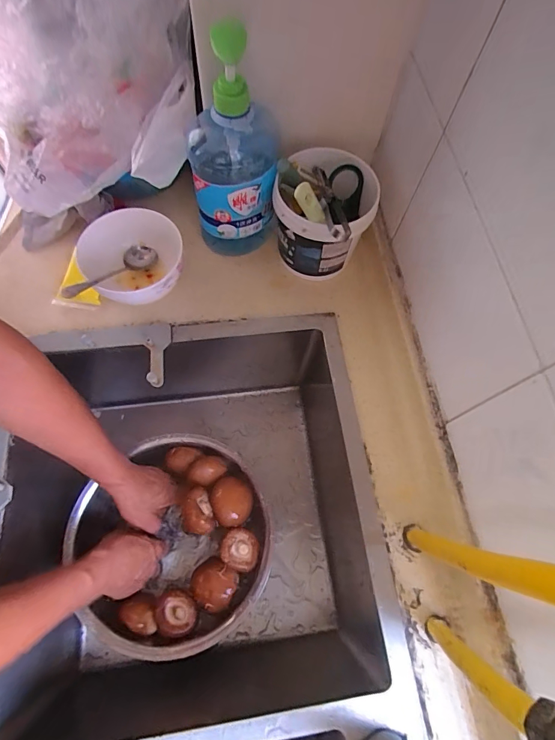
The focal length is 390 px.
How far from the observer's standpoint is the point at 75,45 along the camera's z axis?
46.5cm

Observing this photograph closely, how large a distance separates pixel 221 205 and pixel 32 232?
0.965 feet

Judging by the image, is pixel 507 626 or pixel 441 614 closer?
pixel 507 626

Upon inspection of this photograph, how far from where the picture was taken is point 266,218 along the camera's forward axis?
20.31 inches

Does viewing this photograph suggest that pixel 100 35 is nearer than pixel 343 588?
Yes

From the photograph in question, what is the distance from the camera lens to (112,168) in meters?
0.50

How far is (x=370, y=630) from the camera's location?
51.8 centimetres

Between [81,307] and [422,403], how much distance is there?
17.67 inches

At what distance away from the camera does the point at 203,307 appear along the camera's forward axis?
528mm

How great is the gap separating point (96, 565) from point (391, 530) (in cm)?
33.0

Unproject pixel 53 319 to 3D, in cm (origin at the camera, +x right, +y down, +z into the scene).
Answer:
(-29.5, -6.6, 50.8)

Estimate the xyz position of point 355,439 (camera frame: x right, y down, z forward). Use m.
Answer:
(0.094, 0.084, 0.464)

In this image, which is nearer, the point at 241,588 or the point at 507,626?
the point at 507,626

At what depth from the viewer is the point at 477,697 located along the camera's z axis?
0.38m

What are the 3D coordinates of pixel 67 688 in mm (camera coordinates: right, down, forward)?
(-270, 410, 497)

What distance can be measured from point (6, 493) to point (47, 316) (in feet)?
0.73

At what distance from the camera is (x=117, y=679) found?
0.51 m

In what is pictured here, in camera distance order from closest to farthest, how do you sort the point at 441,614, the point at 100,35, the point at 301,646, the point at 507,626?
1. the point at 507,626
2. the point at 441,614
3. the point at 100,35
4. the point at 301,646

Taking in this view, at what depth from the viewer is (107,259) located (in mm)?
530

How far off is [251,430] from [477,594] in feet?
1.31

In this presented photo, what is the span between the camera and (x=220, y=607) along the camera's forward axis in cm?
50.9

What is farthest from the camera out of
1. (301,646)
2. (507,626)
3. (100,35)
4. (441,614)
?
(301,646)

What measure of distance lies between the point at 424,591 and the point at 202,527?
0.27m
